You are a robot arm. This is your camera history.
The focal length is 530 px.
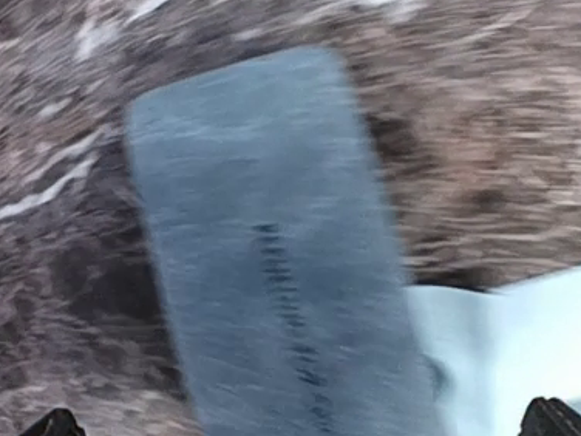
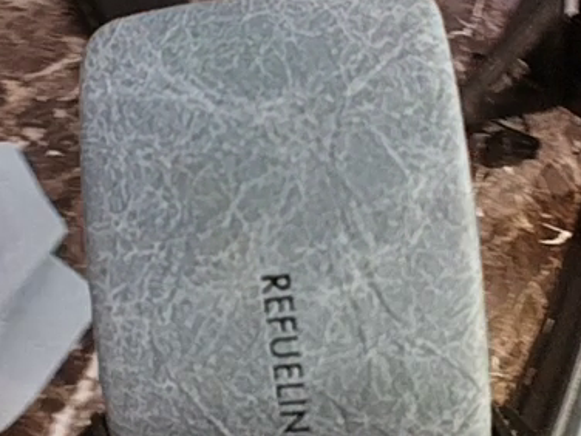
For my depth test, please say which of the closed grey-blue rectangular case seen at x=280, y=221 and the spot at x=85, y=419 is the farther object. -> The spot at x=85, y=419
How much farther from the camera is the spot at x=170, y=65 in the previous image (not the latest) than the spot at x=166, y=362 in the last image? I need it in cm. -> 10.2cm
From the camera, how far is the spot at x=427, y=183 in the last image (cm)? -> 8.1cm
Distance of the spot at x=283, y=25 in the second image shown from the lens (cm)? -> 8.3cm
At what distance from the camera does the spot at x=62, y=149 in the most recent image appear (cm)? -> 26.3cm
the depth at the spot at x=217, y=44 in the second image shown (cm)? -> 8.4cm
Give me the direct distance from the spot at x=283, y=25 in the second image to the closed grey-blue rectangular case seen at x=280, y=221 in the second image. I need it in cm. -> 3.2cm
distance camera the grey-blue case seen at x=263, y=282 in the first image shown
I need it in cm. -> 14.0cm
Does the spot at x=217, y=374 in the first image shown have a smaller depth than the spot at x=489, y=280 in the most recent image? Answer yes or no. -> Yes
